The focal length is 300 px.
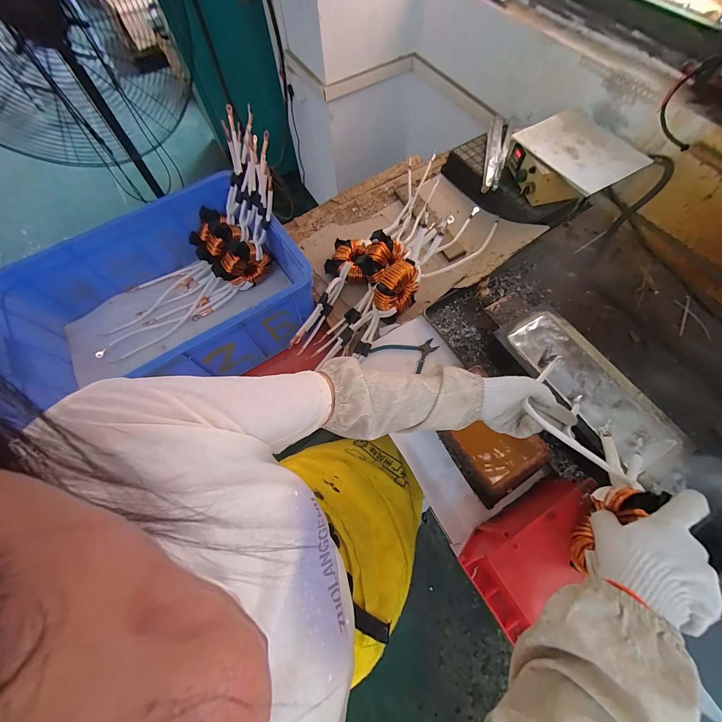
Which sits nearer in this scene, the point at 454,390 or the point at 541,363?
the point at 454,390

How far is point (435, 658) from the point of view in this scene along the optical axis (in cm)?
105.8

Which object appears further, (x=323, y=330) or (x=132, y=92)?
(x=132, y=92)

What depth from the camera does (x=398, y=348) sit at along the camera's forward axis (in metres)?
0.682

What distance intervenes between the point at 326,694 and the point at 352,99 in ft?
5.169

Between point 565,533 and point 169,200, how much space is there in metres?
1.035

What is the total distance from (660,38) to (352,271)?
2.785 ft

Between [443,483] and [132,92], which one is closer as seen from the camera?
[443,483]

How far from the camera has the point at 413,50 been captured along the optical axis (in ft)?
3.969

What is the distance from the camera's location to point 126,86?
3.600 feet

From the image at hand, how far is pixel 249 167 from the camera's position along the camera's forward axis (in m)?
0.671

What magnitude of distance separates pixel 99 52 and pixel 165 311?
926 millimetres

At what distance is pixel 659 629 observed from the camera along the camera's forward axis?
9.50 inches

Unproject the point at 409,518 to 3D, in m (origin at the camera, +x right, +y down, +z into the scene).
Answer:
(0.093, 0.301, 0.583)

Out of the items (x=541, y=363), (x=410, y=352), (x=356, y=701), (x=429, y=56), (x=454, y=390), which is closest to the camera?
(x=454, y=390)

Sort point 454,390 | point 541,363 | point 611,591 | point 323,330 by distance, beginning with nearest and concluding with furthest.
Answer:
point 611,591
point 454,390
point 541,363
point 323,330

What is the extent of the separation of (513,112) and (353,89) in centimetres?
59.1

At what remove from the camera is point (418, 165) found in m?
0.951

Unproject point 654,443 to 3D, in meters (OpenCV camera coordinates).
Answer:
(0.482, 0.136, 0.500)

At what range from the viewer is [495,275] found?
29.62 inches

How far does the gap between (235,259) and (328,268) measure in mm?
225

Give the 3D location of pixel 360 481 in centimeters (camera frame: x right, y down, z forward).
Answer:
(-0.1, 23.1, 58.6)

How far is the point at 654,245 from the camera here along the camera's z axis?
2.523ft
